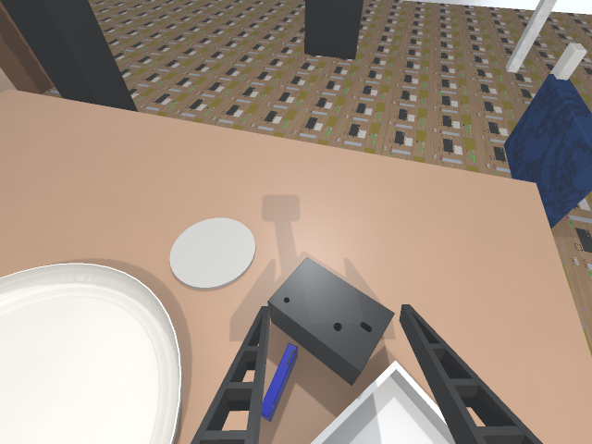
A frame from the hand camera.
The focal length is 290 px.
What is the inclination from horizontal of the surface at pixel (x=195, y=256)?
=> about 0°
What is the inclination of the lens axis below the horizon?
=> about 50°
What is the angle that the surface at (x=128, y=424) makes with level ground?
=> about 0°
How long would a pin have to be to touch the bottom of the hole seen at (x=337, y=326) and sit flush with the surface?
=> about 1.1 cm
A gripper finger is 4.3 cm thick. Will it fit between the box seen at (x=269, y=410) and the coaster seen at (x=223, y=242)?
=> yes
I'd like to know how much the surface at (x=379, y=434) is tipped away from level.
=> about 0°
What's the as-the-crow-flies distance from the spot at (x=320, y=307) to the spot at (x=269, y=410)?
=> about 8.3 cm
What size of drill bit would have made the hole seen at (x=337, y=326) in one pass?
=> about 0.7 cm
